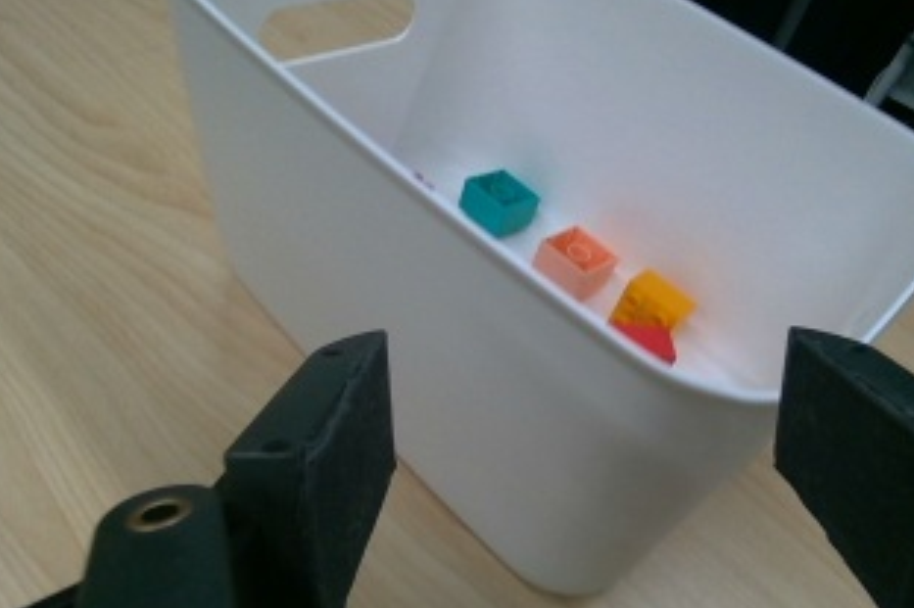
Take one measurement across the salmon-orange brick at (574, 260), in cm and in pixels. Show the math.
True size ≈ 3.6 cm
Edges: (553, 238), (600, 286)
Size in pixels = √((600 − 553)² + (286 − 238)²) = 67 px
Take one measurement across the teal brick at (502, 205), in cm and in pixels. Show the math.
True size ≈ 4.1 cm
Edges: (473, 176), (525, 228)
Size in pixels = √((525 − 473)² + (228 − 176)²) = 74 px
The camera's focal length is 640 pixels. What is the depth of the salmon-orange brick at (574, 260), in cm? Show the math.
Depth = focal length × true size / size in pixels = 640 × 3.6 / 67 = 34.4 cm
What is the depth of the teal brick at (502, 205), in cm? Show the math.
Depth = focal length × true size / size in pixels = 640 × 4.1 / 74 = 35.5 cm
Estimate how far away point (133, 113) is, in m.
0.370
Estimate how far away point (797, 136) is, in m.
0.261
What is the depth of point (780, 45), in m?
2.063
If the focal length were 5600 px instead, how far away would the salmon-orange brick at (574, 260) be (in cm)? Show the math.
Depth = focal length × true size / size in pixels = 5600 × 3.6 / 67 = 300.9 cm
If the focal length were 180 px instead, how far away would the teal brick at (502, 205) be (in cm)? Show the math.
Depth = focal length × true size / size in pixels = 180 × 4.1 / 74 = 10.0 cm
